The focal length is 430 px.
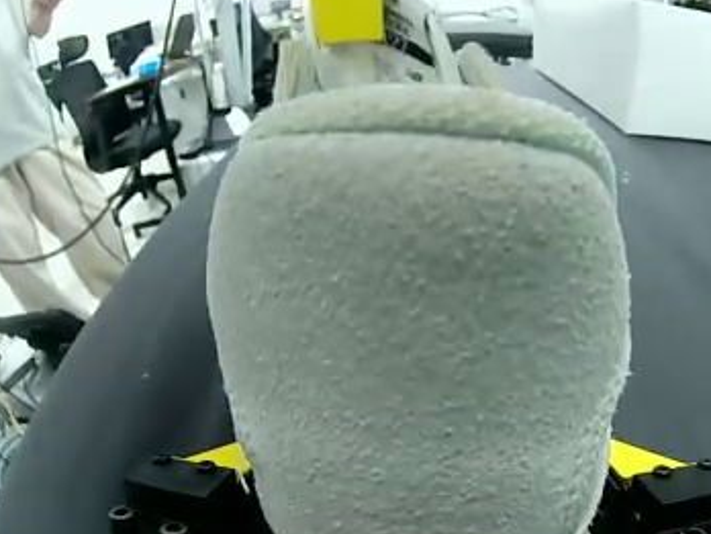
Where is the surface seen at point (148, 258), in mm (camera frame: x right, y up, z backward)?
(-140, 7, -267)

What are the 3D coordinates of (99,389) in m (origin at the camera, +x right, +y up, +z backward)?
(-0.126, -0.055, -0.176)

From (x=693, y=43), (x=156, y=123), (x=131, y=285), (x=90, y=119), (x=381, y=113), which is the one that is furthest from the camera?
(x=156, y=123)

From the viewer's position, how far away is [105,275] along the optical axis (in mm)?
1208

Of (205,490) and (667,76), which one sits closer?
(205,490)

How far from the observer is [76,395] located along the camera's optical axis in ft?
0.572

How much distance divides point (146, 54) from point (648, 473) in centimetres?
211.9

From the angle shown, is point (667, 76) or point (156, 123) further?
point (156, 123)

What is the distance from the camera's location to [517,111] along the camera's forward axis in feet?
0.167

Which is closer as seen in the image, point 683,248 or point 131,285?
point 683,248

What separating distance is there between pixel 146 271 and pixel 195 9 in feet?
6.782

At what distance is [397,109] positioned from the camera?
0.054 meters

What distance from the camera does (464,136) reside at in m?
0.052

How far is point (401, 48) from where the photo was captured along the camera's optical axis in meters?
0.098

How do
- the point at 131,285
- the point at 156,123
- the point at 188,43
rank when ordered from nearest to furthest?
1. the point at 131,285
2. the point at 188,43
3. the point at 156,123

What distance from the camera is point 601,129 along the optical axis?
36.8cm

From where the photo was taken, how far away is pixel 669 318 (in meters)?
0.157

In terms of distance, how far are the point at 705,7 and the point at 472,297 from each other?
5059 millimetres

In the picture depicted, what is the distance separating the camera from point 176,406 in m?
0.162

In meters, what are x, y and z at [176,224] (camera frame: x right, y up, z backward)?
(-0.135, 0.032, -0.304)

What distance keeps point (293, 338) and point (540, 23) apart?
706 millimetres

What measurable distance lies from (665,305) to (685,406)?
6.1 centimetres
